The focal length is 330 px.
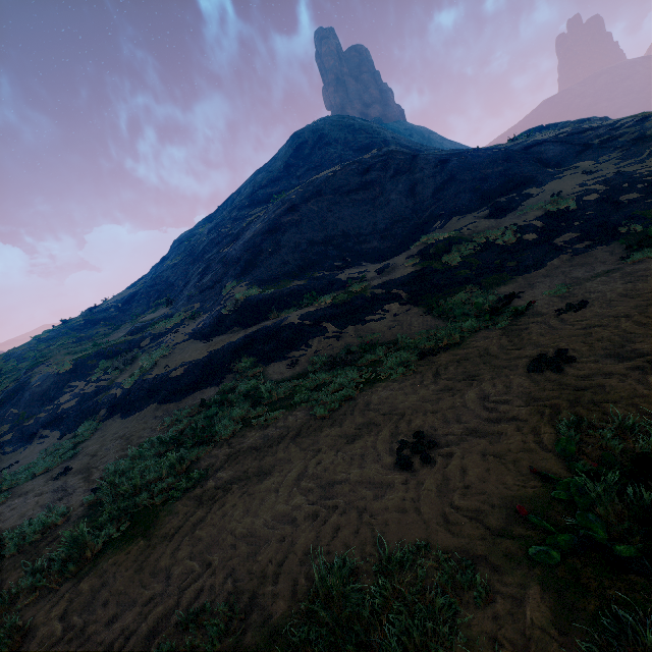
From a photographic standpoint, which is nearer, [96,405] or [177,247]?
[96,405]

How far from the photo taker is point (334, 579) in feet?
7.48

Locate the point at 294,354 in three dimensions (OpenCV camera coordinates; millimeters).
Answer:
(-1074, 968, 11266)

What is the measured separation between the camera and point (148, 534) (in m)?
4.39

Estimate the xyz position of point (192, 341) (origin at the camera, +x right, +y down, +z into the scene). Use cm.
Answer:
(-646, 76, 1572)

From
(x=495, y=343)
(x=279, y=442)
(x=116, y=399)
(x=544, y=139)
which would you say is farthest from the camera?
(x=544, y=139)

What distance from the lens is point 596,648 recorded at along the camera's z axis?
165 cm

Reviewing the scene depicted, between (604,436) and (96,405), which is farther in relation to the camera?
(96,405)

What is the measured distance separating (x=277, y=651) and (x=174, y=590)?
59.7 inches

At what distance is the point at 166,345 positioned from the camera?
1619cm

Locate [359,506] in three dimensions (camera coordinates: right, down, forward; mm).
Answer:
(343, 1874, 3379)

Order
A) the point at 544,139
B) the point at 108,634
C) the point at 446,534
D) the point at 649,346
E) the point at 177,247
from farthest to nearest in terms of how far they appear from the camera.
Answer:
the point at 177,247, the point at 544,139, the point at 649,346, the point at 108,634, the point at 446,534

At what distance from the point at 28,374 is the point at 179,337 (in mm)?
11269

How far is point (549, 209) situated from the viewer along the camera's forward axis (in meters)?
13.1

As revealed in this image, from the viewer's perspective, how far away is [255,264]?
64.2 ft

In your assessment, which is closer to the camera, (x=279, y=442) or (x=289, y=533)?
(x=289, y=533)

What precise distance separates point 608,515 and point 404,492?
1.64 meters

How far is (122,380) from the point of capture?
14562mm

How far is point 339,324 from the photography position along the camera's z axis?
1182 centimetres

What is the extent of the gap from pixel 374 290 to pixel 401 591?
36.1 ft

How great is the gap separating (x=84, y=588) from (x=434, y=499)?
4105 mm

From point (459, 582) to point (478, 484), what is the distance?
1.02m

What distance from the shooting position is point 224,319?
15656 mm
